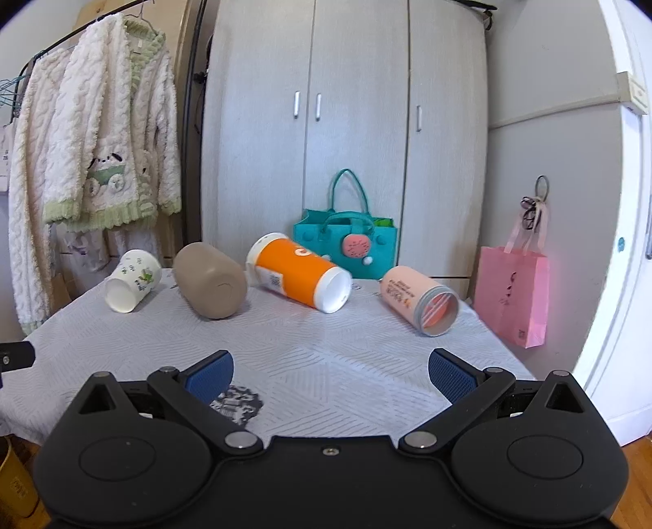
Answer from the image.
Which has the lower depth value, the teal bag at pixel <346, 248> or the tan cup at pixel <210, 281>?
Going with the tan cup.
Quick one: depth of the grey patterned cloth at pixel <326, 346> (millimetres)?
I'd estimate 315 mm.
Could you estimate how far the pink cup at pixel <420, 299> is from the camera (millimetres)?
338 mm, roughly.
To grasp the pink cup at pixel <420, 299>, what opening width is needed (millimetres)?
roughly 59 mm
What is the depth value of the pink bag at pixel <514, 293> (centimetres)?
79.7 cm or so.
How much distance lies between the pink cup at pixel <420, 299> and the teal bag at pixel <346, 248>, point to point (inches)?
Around 20.3 in, point to point.
